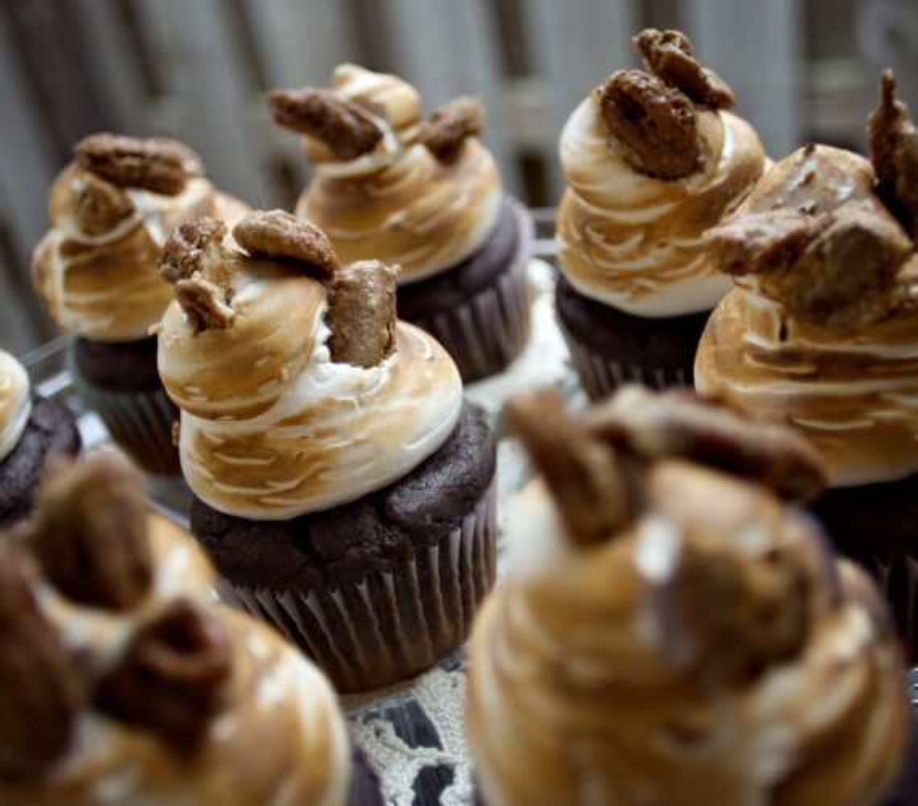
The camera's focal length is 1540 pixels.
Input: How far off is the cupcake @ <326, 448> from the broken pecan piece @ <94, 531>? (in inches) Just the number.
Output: 3.3
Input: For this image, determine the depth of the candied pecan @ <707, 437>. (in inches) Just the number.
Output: 8.6
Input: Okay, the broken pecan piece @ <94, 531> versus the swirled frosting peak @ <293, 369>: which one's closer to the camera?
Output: broken pecan piece
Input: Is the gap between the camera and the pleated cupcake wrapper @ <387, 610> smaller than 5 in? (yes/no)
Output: no
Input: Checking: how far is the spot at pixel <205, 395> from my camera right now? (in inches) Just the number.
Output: 11.6
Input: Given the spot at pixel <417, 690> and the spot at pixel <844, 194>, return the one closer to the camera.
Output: spot at pixel <844, 194>
